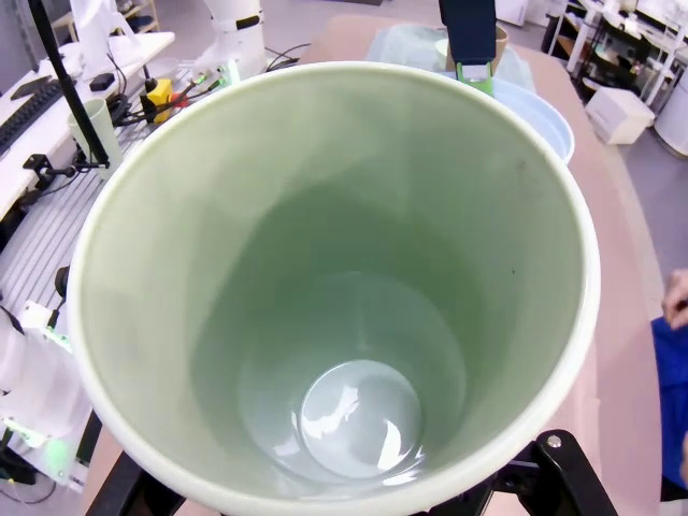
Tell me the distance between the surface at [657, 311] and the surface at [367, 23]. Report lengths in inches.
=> 67.6 in
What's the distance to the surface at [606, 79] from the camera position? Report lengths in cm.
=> 227.0 cm
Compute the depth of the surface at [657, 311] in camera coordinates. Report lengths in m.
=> 1.413 m
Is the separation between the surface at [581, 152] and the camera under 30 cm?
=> nope
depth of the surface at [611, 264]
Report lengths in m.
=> 0.441 m
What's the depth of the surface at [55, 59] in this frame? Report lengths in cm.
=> 41.0 cm
